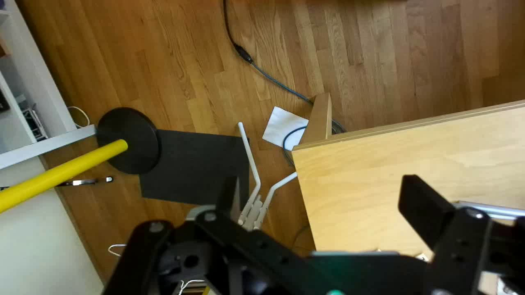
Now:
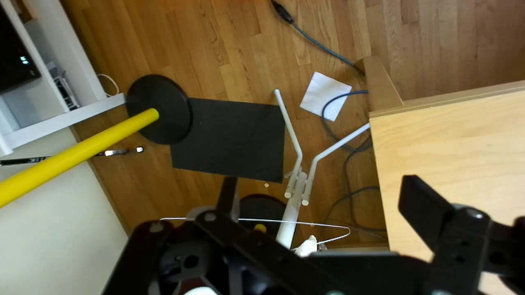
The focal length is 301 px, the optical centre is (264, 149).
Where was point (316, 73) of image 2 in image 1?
[275, 108]
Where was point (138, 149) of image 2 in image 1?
[108, 179]
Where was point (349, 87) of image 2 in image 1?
[306, 121]
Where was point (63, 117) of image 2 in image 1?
[30, 147]
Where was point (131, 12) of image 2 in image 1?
[103, 49]
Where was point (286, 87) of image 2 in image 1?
[249, 120]
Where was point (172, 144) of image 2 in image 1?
[142, 174]
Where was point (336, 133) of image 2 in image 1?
hidden
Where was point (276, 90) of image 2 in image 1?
[240, 123]
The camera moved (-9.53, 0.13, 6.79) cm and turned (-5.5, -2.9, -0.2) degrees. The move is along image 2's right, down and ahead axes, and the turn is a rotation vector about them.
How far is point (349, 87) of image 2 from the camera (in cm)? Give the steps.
Match in image 1: (306, 121)
Lens distortion: small
Without the rotation = (306, 121) rotated by (5.5, 2.9, 0.2) degrees = (323, 91)
Shift in x = 323 - 349 = -26 px
Pixels from centre = 323 - 264 = 59 px
Depth = (focal length * move right - pixels from centre * move ahead) / shift = (301 * (-9.53) - 59 * 6.79) / (-26) = (-2868.53 - 400.61) / (-26) = -3269.14 / (-26) = 125.7 cm
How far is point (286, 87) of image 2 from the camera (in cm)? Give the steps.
Match in image 1: (249, 120)
Lens distortion: small
Without the rotation = (249, 120) rotated by (5.5, 2.9, 0.2) degrees = (264, 90)
Shift in x = 264 - 286 = -22 px
Pixels from centre = 264 - 264 = 0 px
Depth = (focal length * move right - pixels from centre * move ahead) / shift = (301 * (-9.53) - 0 * 6.79) / (-22) = (-2868.53 - 0) / (-22) = -2868.53 / (-22) = 130.4 cm
